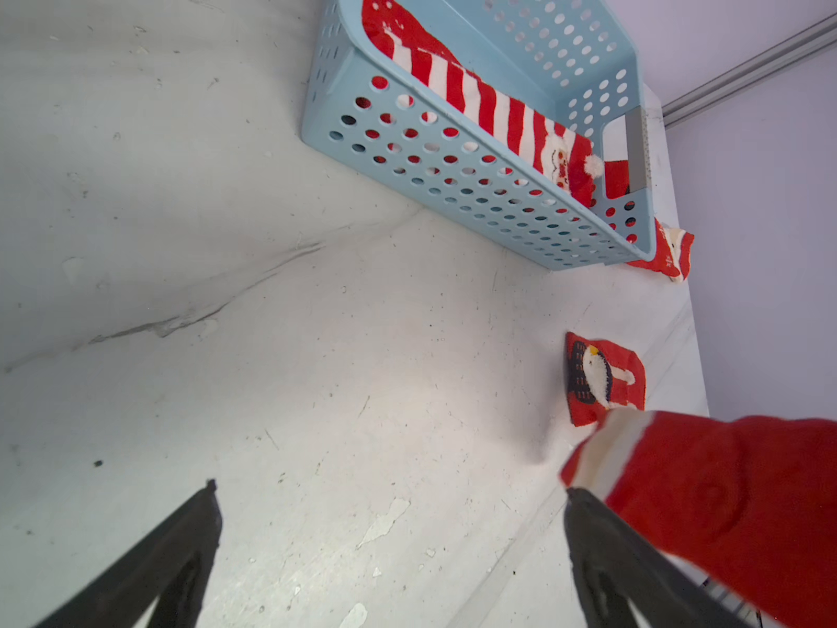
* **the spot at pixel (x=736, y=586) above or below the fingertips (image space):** below
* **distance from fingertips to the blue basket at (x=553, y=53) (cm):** 41
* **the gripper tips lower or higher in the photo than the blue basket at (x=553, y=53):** lower
